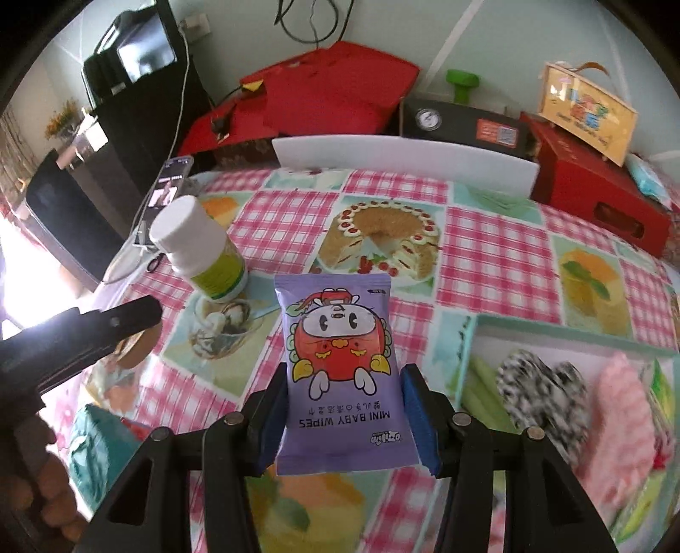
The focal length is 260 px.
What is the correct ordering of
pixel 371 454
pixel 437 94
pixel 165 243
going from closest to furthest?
pixel 371 454 → pixel 165 243 → pixel 437 94

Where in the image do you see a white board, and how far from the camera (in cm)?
(403, 160), 31.7 cm

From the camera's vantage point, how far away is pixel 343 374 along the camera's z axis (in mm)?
105

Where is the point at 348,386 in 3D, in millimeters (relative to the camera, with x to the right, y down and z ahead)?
(2, 36, 104)

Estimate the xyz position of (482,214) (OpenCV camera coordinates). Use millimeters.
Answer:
(148, -92, 243)

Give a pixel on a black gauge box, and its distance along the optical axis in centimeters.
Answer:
(459, 123), 25.6 centimeters

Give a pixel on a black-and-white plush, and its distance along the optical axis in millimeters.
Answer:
(539, 383), 104 millimeters

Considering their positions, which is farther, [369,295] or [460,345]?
[460,345]

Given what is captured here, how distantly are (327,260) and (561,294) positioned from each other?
23.1cm

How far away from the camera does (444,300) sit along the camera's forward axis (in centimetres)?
20.3

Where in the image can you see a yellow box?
[586, 113]

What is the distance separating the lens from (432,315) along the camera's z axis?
0.198 metres

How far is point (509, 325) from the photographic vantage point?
15.8 centimetres

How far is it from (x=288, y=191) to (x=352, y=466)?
30.8 cm

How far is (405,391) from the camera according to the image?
0.350ft

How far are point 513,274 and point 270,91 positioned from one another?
16.18 inches

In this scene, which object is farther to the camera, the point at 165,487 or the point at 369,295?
the point at 369,295

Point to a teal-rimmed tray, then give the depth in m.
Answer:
[552,330], 0.147 m

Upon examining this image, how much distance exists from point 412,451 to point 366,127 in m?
0.368

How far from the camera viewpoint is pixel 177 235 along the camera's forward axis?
0.160 meters

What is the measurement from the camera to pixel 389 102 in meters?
0.276

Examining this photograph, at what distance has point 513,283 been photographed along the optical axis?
0.654ft
